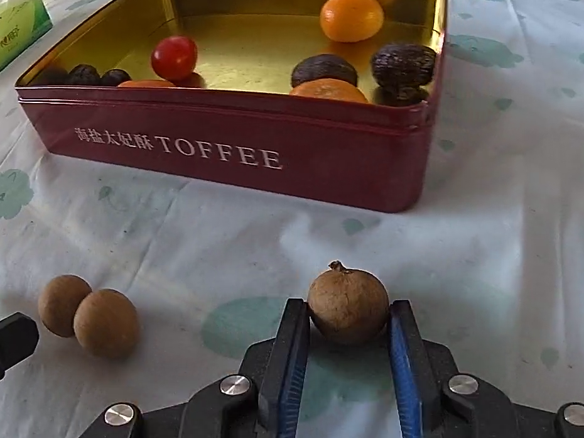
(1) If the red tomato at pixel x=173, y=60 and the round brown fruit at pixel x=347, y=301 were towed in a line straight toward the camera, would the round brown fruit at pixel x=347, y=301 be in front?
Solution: yes
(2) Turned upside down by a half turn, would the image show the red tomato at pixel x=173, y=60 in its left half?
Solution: no
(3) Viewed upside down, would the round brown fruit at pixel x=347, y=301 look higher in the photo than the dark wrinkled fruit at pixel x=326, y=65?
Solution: yes
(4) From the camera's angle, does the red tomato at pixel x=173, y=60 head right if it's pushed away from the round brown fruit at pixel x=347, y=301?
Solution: no
